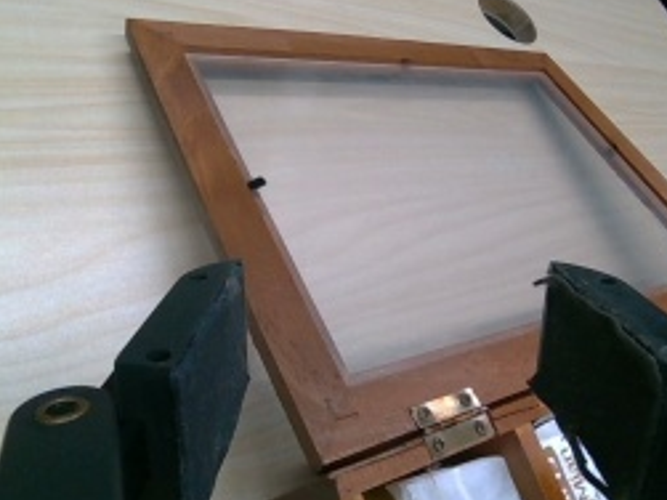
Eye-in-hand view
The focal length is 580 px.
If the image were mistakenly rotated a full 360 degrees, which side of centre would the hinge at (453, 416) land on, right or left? Right
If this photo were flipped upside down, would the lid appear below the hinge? Yes
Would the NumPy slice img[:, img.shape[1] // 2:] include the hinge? Yes
